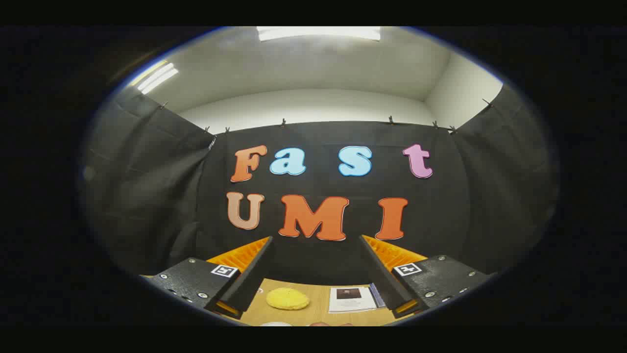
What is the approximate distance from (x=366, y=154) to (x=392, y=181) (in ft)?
0.580

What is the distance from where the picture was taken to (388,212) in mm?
566

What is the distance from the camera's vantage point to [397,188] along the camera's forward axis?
1.880ft

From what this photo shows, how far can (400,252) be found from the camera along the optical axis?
0.092 meters

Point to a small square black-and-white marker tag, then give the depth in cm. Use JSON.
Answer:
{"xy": [224, 270], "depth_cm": 6.9}

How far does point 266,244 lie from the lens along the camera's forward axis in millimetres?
124

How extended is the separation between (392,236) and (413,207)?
0.556ft

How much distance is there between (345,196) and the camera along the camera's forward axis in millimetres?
621

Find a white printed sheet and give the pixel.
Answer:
(351, 299)

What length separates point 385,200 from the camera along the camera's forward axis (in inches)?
22.67

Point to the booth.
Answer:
[314,255]

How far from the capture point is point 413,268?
0.062 meters

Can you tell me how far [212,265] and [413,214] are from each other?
73.4 cm

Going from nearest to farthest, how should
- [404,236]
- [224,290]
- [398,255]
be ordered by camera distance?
[224,290], [398,255], [404,236]

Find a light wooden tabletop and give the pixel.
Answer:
(319, 316)

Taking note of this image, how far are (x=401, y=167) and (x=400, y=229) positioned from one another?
0.288m

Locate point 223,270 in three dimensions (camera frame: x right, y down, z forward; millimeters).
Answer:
(-52, 55, 68)

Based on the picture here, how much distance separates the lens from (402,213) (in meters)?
0.550

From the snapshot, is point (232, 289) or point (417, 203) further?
point (417, 203)

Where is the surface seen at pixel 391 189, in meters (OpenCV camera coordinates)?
(0.380, 0.025, 0.580)

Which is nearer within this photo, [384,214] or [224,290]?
[224,290]
